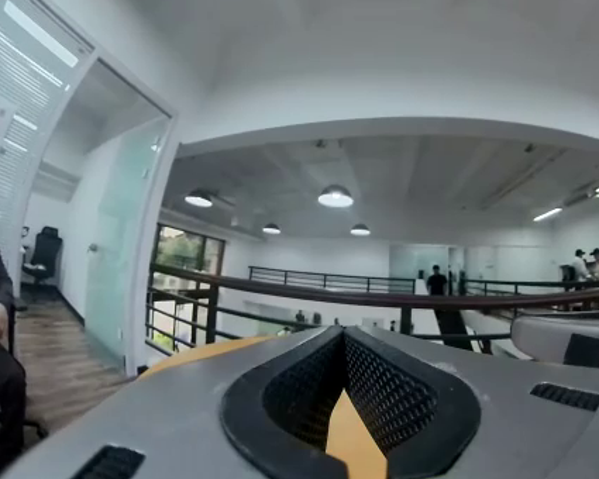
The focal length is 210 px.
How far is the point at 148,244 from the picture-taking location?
5.568 ft

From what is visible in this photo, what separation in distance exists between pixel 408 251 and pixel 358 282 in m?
1.848

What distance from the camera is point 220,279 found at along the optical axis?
1.526m

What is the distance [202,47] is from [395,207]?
5.901 meters

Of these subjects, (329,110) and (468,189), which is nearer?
(329,110)

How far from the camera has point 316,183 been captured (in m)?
5.252

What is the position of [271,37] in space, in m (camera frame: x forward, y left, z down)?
(1.857, 0.417, -2.253)

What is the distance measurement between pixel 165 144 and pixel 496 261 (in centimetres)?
798.6

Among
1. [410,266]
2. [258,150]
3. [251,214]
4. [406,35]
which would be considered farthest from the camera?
[410,266]

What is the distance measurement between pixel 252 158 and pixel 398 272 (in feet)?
17.031

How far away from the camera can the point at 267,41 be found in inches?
73.77

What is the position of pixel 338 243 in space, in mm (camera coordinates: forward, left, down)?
(6619, -1226, 118)

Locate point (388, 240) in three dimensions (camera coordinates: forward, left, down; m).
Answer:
(5.998, -2.624, 0.043)

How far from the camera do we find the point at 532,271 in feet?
14.136

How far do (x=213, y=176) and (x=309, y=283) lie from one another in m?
4.083

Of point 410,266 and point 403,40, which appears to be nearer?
point 403,40

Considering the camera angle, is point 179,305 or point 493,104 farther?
point 179,305

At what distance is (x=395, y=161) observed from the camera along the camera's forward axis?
390.9cm

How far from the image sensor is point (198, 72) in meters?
1.833

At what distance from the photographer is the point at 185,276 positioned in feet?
5.416

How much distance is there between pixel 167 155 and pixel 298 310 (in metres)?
5.909

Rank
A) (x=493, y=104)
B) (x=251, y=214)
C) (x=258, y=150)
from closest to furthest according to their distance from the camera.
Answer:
1. (x=493, y=104)
2. (x=258, y=150)
3. (x=251, y=214)

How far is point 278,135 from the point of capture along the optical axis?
1.610 m
